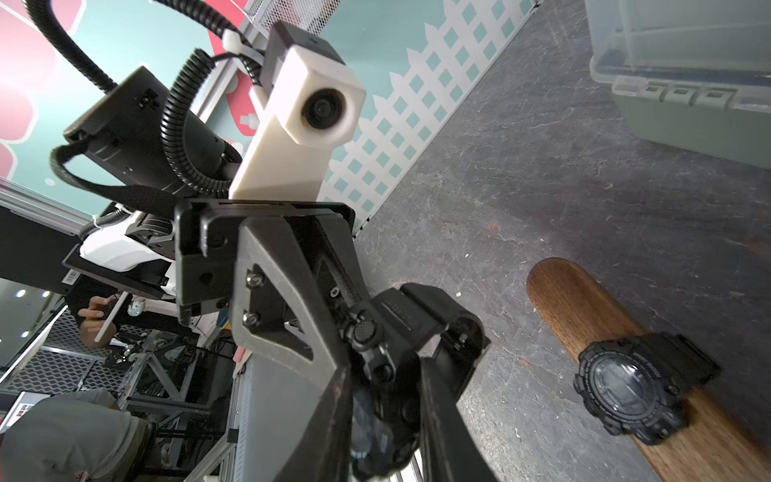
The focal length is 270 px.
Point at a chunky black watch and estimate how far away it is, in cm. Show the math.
Pixel: (638, 375)
Edge pixels: (608, 431), (668, 333)
Apparent size = √((668 − 608)² + (431 − 333)²) = 115 px
Real size ≈ 7.3 cm
Distance = focal length × real size / apparent size = 270 × 7.3 / 115 = 17.1 cm
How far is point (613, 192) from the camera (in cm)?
31.8
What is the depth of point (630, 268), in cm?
27.5
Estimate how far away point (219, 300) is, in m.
0.150
